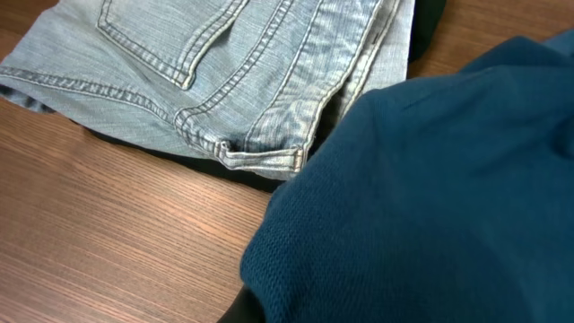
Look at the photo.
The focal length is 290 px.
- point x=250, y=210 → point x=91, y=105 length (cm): 14.4
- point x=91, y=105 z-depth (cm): 21.0
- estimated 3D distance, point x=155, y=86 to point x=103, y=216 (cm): 13.3
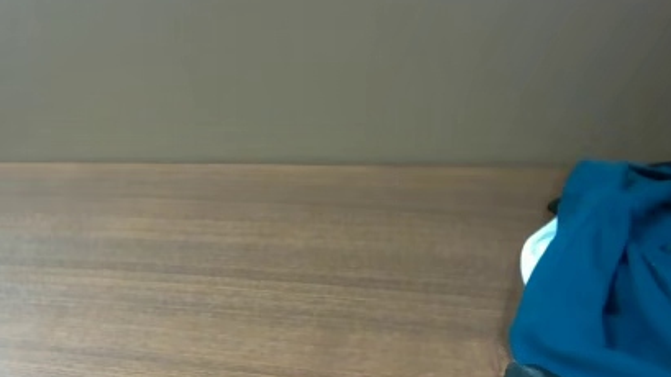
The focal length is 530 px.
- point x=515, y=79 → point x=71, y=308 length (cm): 48.4
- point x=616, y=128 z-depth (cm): 61.0
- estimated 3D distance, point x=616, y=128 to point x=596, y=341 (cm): 34.0
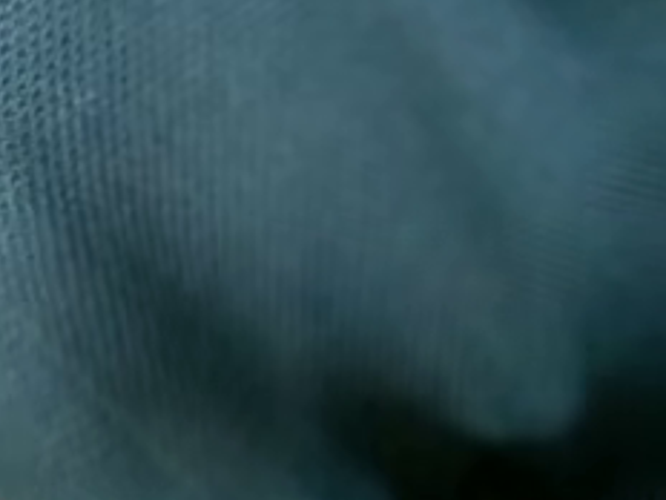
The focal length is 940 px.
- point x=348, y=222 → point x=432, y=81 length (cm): 1.5
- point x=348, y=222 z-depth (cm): 8.8
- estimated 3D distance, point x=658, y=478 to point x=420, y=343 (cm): 2.9
